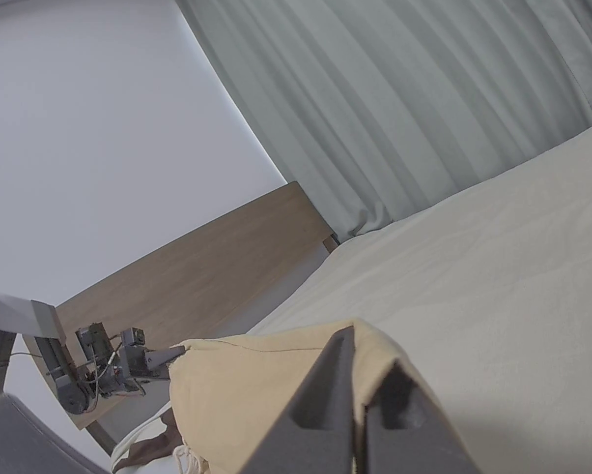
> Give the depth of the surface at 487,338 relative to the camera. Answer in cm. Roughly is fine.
around 27 cm
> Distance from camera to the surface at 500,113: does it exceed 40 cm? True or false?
true
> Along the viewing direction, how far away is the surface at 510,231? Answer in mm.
around 418 mm
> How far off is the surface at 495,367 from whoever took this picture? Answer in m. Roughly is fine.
around 0.22 m
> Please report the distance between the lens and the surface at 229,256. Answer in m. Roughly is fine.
around 1.20 m
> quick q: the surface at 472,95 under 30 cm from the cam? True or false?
false
